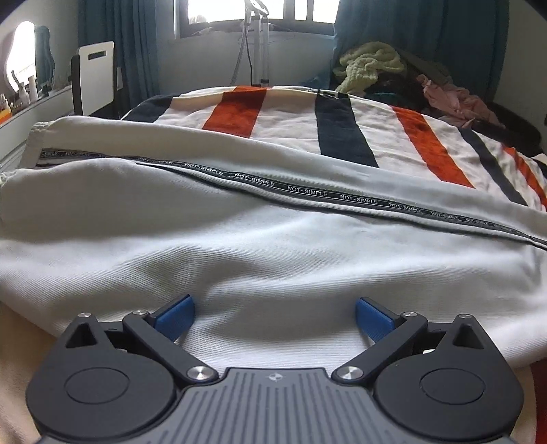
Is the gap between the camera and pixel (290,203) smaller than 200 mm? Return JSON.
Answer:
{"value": false}
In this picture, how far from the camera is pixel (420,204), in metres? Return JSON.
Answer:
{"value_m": 0.271}
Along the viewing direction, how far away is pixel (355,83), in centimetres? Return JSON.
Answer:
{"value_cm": 111.3}
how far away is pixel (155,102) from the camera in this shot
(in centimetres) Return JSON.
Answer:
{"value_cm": 49.7}
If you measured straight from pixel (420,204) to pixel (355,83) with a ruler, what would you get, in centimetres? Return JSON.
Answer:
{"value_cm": 116.4}
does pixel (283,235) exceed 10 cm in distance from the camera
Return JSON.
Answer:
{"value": true}
